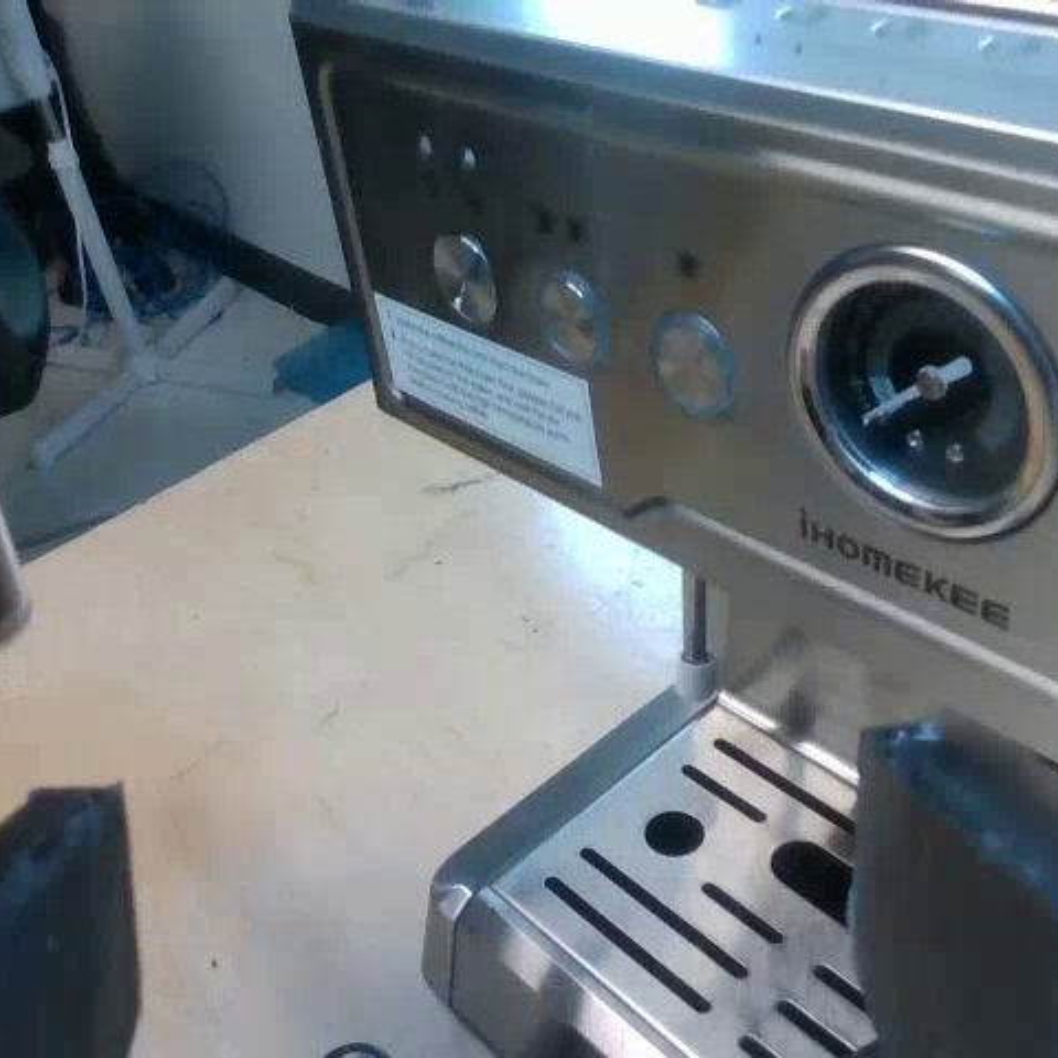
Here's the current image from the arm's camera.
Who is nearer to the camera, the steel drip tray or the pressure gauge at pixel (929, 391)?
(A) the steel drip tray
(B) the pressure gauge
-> (B) the pressure gauge
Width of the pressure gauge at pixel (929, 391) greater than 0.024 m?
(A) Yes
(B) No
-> (A) Yes
